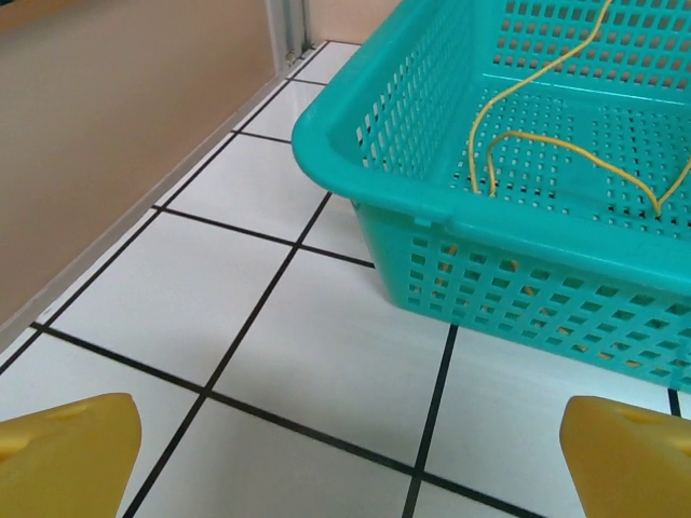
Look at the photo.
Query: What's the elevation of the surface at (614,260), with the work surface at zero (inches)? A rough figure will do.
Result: 4 inches
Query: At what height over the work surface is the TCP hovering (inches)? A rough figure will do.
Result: 4 inches
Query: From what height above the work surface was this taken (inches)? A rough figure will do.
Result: 7 inches
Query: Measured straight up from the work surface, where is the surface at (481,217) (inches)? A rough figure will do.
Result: 4 inches
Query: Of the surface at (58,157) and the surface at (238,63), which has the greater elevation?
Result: the surface at (58,157)
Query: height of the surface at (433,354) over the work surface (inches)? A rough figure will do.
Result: 0 inches
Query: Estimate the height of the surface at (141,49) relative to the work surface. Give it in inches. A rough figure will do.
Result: 2 inches
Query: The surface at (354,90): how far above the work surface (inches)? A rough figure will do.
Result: 4 inches
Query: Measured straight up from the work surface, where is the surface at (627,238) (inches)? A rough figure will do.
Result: 4 inches
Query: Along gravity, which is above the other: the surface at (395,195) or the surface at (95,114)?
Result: the surface at (395,195)
